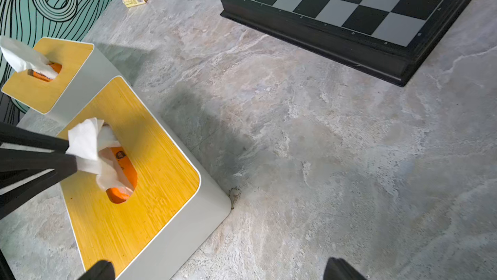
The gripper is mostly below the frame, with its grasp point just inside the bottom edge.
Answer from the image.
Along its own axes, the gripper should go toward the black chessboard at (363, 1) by 170 millimeters to the right and 105 millimeters up.
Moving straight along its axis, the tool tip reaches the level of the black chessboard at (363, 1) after 247 millimeters.
